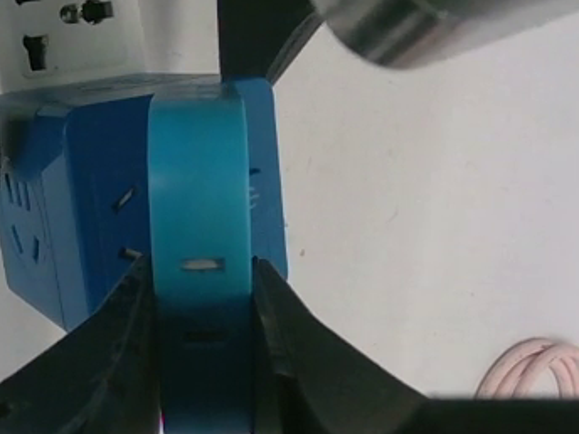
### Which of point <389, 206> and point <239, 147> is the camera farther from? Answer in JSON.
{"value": "point <389, 206>"}

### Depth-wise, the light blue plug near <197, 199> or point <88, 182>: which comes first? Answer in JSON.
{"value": "light blue plug near <197, 199>"}

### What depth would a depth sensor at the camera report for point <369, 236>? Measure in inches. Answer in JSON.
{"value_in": 13.3}

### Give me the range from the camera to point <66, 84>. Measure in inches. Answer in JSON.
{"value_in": 7.8}

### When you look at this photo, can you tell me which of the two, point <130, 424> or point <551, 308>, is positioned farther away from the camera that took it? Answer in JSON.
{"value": "point <551, 308>"}

